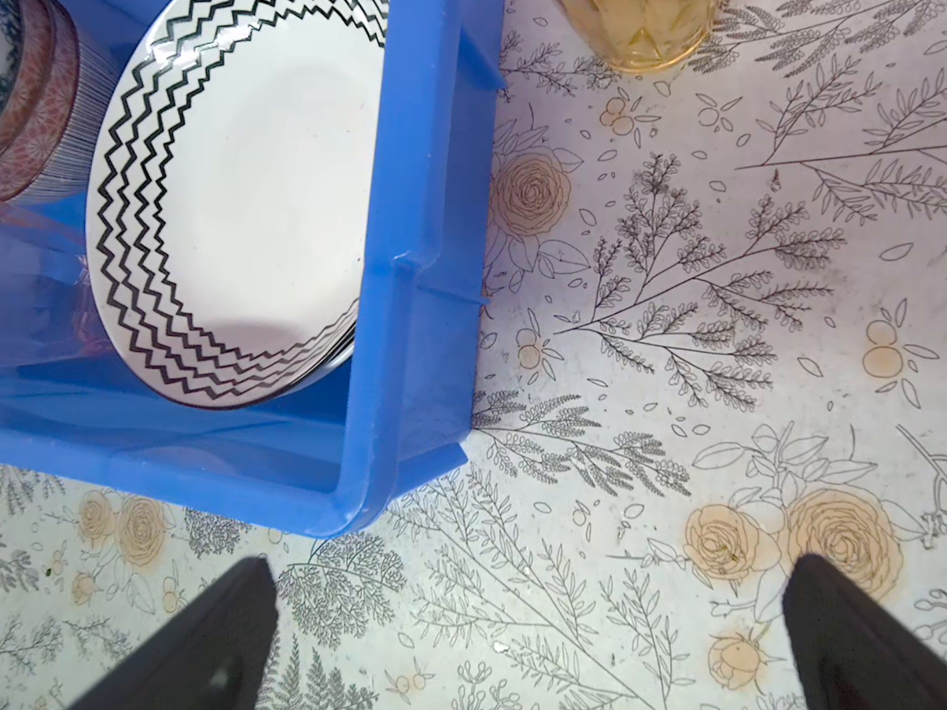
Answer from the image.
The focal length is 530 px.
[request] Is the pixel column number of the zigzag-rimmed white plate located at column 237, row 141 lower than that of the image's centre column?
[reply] Yes
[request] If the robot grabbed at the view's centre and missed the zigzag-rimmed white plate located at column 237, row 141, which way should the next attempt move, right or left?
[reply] Left
